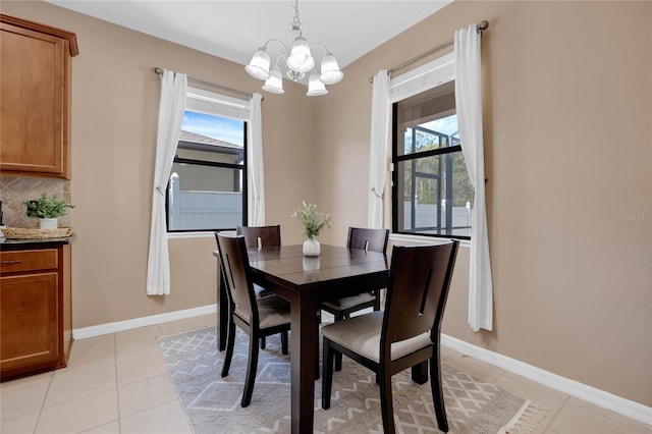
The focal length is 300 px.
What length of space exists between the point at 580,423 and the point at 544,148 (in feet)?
5.24

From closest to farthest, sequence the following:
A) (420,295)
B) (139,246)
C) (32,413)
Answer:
(420,295), (32,413), (139,246)

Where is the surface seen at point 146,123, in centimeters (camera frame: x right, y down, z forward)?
(-176, -91, 289)

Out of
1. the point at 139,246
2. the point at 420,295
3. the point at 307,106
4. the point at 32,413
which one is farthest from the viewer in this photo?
the point at 307,106

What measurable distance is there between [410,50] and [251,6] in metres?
1.48

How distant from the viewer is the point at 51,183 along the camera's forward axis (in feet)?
8.08

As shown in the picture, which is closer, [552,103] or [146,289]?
[552,103]

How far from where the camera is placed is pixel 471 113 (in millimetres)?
2225

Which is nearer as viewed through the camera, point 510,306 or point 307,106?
point 510,306

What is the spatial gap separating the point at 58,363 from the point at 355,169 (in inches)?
119

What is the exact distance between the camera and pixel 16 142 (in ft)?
6.70

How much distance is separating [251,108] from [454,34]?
7.24 ft

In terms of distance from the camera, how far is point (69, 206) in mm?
2424

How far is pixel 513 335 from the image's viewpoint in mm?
2090

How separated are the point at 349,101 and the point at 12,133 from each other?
295 centimetres

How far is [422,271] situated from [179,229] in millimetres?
2742

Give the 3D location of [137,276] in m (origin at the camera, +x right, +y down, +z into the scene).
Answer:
(-1.83, 0.58, 2.86)

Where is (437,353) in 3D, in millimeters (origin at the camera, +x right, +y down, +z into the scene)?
(571, 696, 1514)

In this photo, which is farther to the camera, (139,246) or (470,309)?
(139,246)

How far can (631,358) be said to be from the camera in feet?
5.32

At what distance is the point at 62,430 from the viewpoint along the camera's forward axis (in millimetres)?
1486

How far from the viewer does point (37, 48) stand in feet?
6.87

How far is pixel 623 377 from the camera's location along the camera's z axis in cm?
164
